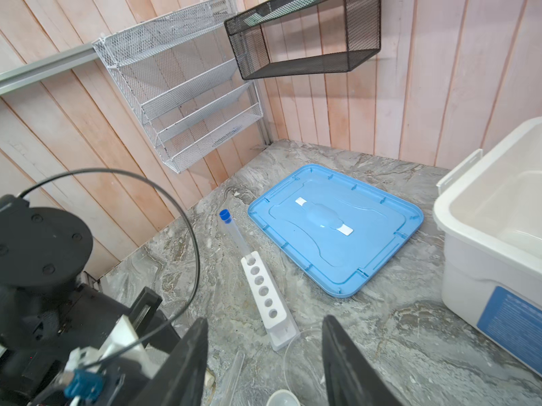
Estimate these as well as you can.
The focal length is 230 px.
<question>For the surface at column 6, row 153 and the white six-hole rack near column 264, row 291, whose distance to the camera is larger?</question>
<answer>surface at column 6, row 153</answer>
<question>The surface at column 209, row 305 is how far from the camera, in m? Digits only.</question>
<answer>0.443</answer>
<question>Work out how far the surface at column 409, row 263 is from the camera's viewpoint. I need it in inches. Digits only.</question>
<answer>15.4</answer>
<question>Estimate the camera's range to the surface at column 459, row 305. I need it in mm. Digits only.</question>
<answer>299</answer>
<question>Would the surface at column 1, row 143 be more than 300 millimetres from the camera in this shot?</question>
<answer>Yes.</answer>
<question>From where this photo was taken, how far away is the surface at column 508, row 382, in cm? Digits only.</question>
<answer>26.7</answer>
